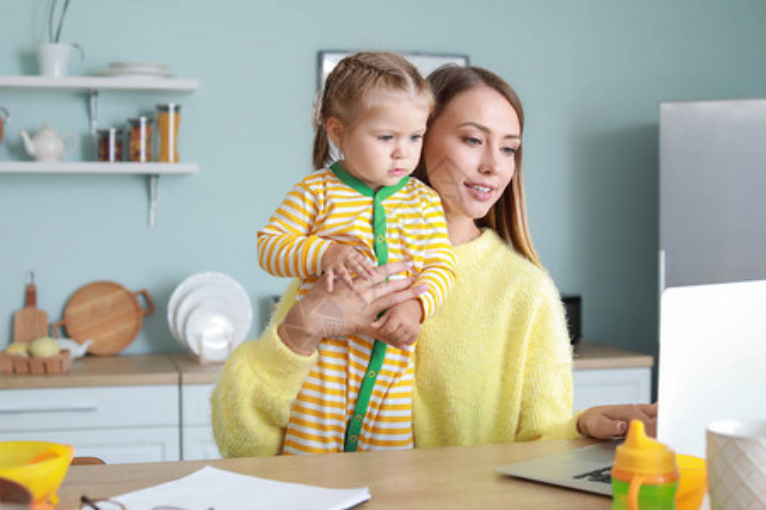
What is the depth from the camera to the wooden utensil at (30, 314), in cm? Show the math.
Opposite edges: (30, 272), (30, 342)
Actual size across the view ≈ 24.0 cm
Size in pixels = 342 − 272 = 70 px
Focal length ≈ 950 px
Depth = focal length × actual size ÷ size in pixels = 950 × 24.0 ÷ 70 = 325.7 cm
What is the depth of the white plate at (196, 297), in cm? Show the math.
Opposite edges: (166, 310), (252, 310)
Actual size across the view ≈ 30.2 cm
Size in pixels = 252 − 166 = 86 px
Depth = focal length × actual size ÷ size in pixels = 950 × 30.2 ÷ 86 = 333.6 cm
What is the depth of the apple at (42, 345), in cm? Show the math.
Opposite edges: (28, 347), (60, 347)
Actual size across the view ≈ 10.0 cm
Size in pixels = 60 − 28 = 32 px
Depth = focal length × actual size ÷ size in pixels = 950 × 10.0 ÷ 32 = 296.9 cm
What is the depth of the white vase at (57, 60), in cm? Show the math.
Opposite edges: (55, 42), (55, 77)
Actual size across the view ≈ 11.7 cm
Size in pixels = 77 − 42 = 35 px
Depth = focal length × actual size ÷ size in pixels = 950 × 11.7 ÷ 35 = 317.6 cm
